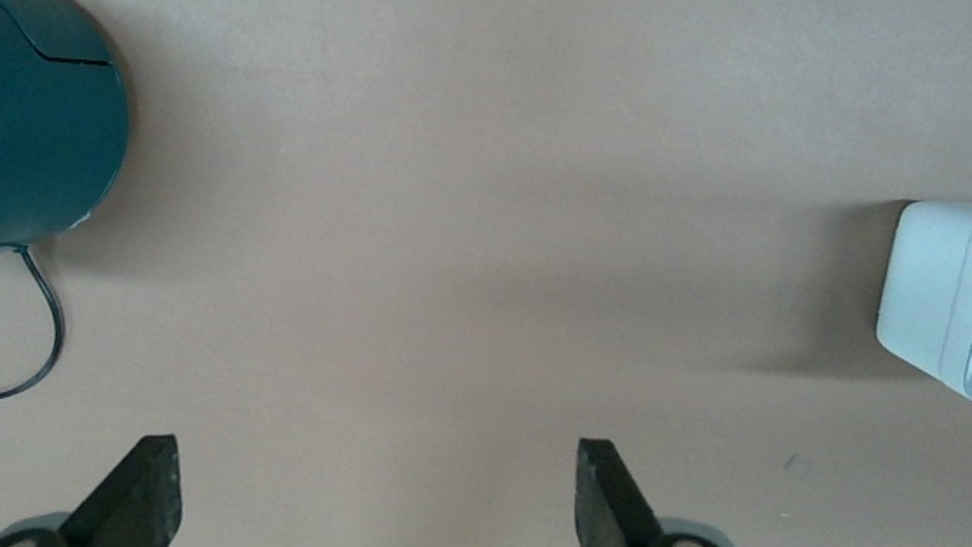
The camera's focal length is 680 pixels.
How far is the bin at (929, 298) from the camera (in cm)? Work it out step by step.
Real size: about 14.5 cm
Edges: (924, 202), (924, 371)
Size in the image = 371 - 202 = 169 px
Distance = focal length * real size / size in the image = 680 * 14.5 / 169 = 58.3 cm
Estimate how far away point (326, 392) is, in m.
0.646
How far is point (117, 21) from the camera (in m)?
0.588
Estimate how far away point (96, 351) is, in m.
0.643
